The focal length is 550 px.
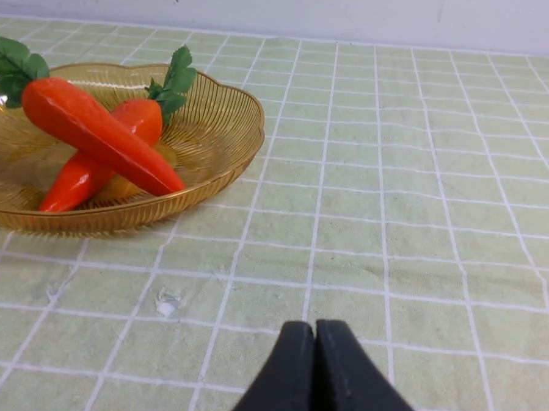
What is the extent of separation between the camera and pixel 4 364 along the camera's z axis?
288 mm

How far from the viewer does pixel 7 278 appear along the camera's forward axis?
1.123ft

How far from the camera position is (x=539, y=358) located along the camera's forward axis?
0.295 metres

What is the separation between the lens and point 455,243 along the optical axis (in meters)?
0.379

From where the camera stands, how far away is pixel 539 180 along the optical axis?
0.452m

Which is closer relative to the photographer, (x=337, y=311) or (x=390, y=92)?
(x=337, y=311)

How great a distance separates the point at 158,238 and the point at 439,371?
0.200 metres

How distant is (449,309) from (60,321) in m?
0.224

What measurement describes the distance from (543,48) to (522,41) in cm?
2.9

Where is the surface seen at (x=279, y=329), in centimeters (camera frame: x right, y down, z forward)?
(0.3, 7.0, 31.0)

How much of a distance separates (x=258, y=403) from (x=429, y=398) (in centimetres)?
21.8

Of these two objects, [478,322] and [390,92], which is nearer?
[478,322]

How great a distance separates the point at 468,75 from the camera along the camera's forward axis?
64.7cm

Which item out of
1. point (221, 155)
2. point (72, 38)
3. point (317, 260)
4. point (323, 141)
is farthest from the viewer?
point (72, 38)

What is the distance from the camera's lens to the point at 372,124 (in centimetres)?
53.6

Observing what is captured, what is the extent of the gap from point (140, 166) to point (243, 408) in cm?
32.1

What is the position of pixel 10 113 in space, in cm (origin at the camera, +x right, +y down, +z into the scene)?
(-22.0, -7.7, 47.7)

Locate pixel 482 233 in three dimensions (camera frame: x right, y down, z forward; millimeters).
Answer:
(148, 20, 389)

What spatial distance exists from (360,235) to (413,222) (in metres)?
0.045

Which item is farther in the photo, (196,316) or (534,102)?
(534,102)

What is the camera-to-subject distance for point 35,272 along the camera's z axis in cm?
34.7

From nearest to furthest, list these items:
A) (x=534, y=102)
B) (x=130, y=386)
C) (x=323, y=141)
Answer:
(x=130, y=386)
(x=323, y=141)
(x=534, y=102)

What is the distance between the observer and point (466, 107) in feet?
1.876
